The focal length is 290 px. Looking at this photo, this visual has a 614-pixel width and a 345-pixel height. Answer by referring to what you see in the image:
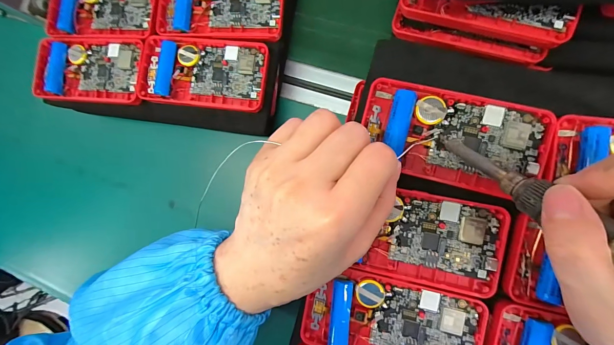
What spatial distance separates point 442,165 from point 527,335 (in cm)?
12.2

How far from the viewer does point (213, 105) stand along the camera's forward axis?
27.1 cm

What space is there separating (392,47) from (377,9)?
0.360ft

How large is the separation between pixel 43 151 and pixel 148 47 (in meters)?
0.359

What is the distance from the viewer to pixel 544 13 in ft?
0.687

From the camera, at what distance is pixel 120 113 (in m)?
0.313

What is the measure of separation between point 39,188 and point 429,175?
23.48 inches

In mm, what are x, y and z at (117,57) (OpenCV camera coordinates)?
(-184, -113, 286)

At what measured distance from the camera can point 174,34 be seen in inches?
10.87

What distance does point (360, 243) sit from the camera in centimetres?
16.7

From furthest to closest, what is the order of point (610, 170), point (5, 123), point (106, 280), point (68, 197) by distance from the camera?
point (68, 197) → point (5, 123) → point (106, 280) → point (610, 170)

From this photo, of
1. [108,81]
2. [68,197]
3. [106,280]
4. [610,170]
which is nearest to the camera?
[610,170]

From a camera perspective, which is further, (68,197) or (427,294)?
(68,197)

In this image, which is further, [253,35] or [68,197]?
[68,197]

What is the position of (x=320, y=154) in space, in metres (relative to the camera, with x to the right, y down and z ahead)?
(0.007, -0.009, 0.143)

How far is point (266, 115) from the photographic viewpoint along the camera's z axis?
0.277 m

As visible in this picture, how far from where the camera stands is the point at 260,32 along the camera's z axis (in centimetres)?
26.7

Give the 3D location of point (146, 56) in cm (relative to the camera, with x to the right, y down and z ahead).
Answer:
(-15.3, -11.1, 27.9)

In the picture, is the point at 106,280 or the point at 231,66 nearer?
the point at 106,280

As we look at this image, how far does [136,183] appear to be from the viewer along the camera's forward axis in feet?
2.250

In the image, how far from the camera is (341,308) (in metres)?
0.207

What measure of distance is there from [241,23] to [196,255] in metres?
0.210

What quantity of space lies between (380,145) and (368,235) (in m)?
0.057
